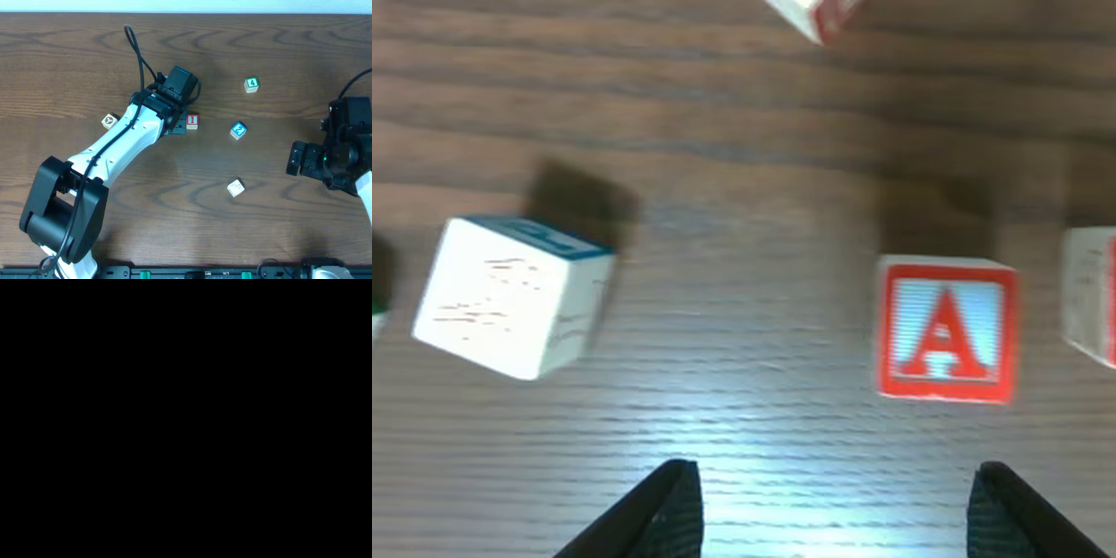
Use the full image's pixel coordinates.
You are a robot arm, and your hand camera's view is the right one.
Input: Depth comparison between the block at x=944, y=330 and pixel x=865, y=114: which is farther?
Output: pixel x=865, y=114
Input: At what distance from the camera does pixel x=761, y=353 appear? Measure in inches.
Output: 6.7
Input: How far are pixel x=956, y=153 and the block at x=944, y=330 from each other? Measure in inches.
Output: 2.0
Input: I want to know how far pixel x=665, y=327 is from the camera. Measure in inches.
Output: 6.9
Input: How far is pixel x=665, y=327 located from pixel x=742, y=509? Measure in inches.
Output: 2.2
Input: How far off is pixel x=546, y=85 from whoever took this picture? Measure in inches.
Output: 6.9
